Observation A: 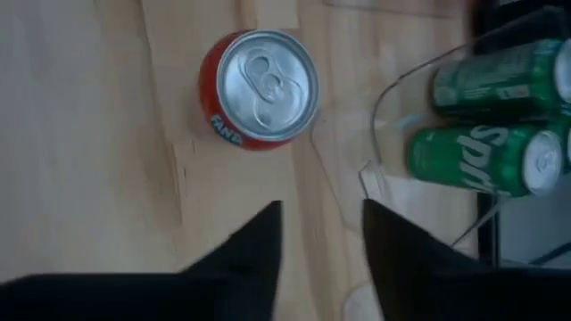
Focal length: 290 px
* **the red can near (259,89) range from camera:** 14.0 centimetres
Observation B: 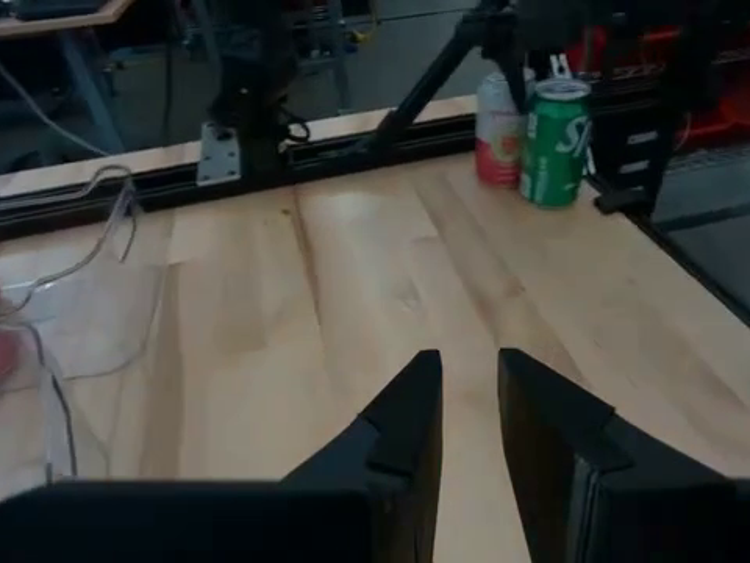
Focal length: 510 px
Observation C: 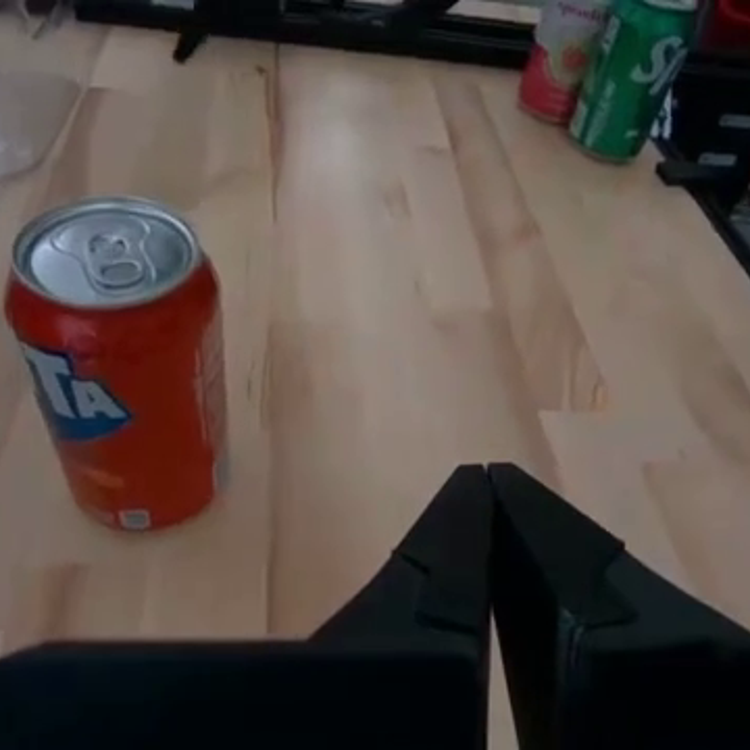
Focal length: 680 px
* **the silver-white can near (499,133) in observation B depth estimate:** 53.7 centimetres
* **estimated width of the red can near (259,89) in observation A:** 6.1 centimetres
